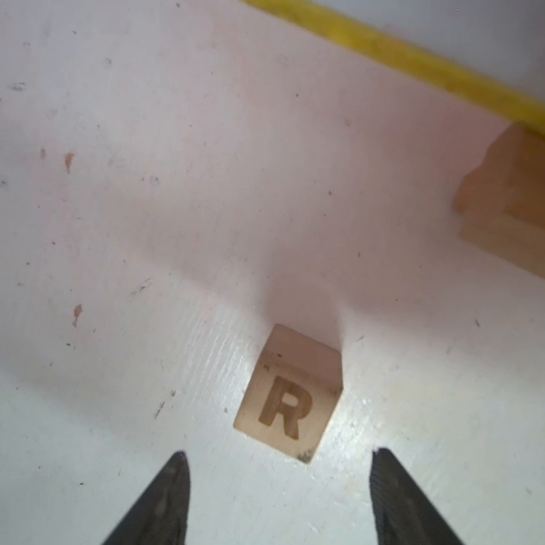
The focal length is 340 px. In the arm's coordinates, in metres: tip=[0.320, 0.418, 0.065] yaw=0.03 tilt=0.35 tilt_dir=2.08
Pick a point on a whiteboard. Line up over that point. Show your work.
Whiteboard: at (392, 54)
Spot straight below the gripper: (298, 425)
Offset right in the image ≈ 0.028 m
Offset up in the image ≈ 0.117 m
Image right, in the arm's axes = (cos(yaw), sin(yaw)) = (cos(0.03), sin(0.03)) = (1.000, 0.030)
Image up, in the arm's axes = (-sin(yaw), cos(yaw)) = (-0.030, 1.000)
Move = offset right · image right + offset up · image up = 0.028 · (1.000, 0.030) + 0.117 · (-0.030, 1.000) = (0.024, 0.118) m
Goal = tip + move = (0.320, 0.418) + (0.024, 0.118) = (0.344, 0.536) m
Distance to move = √(0.024² + 0.118²) = 0.120 m
Lined up before moving (within 0.02 m)? 0.120 ≥ 0.02, so no
